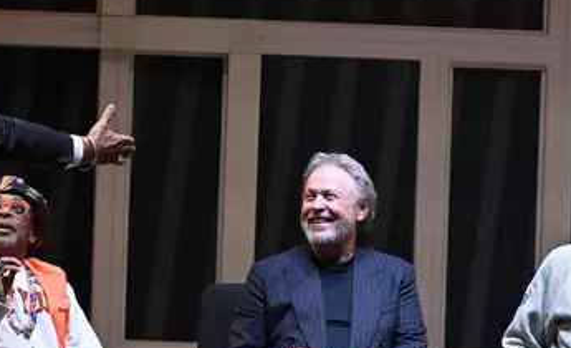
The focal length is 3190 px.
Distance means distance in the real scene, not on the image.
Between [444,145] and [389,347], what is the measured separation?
70.8 inches

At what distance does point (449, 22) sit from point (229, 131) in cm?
82

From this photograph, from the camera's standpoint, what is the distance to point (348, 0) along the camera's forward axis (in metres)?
10.6

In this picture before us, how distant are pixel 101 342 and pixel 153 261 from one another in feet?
1.21

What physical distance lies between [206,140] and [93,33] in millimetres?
519

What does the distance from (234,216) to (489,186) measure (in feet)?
2.80

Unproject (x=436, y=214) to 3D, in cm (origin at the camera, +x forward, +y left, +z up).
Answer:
(1046, -49, -13)

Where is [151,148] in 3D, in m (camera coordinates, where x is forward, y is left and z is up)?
(10.51, 0.44, 0.08)

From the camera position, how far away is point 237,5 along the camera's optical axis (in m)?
10.5

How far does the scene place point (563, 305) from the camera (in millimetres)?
8972

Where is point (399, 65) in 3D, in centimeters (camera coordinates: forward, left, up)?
(1054, -38, 36)

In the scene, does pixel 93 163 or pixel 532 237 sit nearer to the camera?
pixel 93 163

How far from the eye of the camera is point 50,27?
10.4m

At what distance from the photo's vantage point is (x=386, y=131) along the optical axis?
10.6 m

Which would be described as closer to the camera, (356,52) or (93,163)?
(93,163)

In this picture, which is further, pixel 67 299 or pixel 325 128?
pixel 325 128

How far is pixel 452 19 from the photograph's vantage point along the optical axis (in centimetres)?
1057

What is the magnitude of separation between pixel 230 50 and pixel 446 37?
71 cm

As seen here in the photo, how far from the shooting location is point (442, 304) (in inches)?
412

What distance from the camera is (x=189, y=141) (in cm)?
1054

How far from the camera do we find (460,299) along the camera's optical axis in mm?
10565
